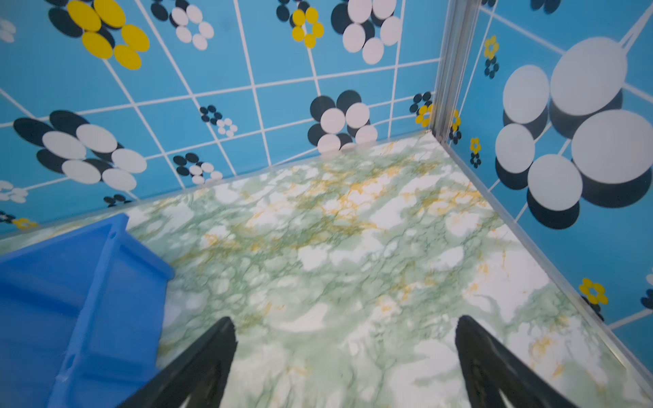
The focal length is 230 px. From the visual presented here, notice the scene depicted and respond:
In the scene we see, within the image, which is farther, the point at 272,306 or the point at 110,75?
the point at 110,75

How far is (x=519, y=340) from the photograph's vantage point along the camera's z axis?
258 millimetres

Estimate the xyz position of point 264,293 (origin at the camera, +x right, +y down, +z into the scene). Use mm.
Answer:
(-107, 126, 322)

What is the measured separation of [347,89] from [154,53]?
32.9 cm

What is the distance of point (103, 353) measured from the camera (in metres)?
0.224

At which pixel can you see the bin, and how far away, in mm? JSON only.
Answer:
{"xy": [70, 282], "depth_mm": 328}

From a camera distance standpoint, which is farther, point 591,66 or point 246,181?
point 246,181

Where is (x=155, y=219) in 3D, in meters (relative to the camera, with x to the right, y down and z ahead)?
(-0.351, 0.038, 0.432)

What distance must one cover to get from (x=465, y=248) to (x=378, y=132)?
32.3cm

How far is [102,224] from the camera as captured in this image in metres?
0.300

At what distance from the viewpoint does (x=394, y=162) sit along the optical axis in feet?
1.502

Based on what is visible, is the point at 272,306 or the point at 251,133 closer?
the point at 272,306

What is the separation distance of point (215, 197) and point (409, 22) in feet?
1.563

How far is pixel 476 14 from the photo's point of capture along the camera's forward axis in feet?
1.302

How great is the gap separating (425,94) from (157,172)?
2.004 ft

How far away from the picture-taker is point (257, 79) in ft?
1.384

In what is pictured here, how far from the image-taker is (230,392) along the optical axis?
258 millimetres

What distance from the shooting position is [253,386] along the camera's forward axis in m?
0.259
